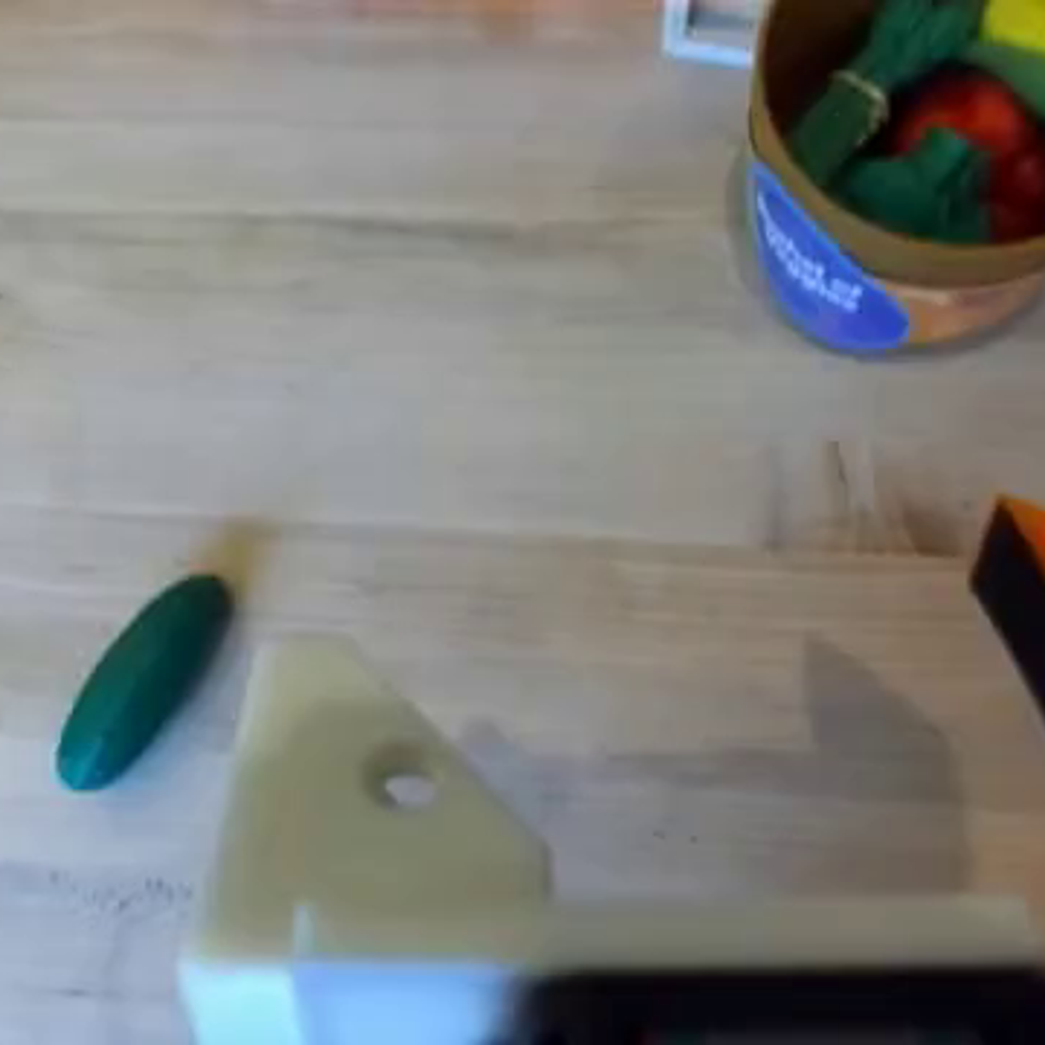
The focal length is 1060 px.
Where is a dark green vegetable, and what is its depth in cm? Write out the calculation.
Location: (149, 669)
Opposite edges: (64, 783), (217, 578)
Size in pixels = √((217 - 64)² + (783 - 578)²) = 256 px
Actual size ≈ 9.4 cm
Depth = focal length × actual size / size in pixels = 1060 × 9.4 / 256 = 38.9 cm
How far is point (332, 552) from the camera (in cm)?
44.4
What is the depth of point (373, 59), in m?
0.543
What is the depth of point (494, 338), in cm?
47.6
